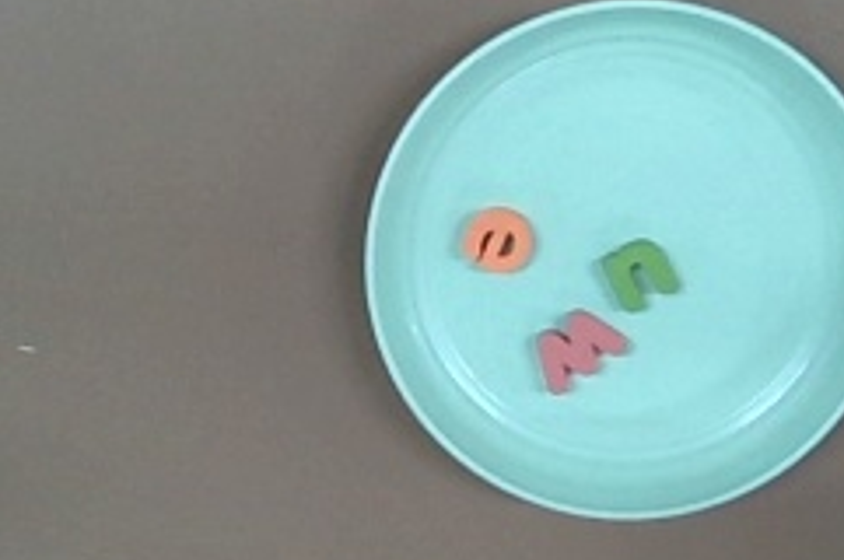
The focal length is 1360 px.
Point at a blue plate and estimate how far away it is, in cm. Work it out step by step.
Position in the image: (677, 127)
Endpoints: (632, 1), (632, 516)
Apparent span = 516 − 1 = 515 px
True span ≈ 19.7 cm
Distance from the camera = focal length × true span ÷ apparent span = 1360 × 19.7 ÷ 515 = 52.0 cm
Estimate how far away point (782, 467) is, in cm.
52.1
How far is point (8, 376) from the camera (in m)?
0.548
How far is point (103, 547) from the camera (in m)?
0.566
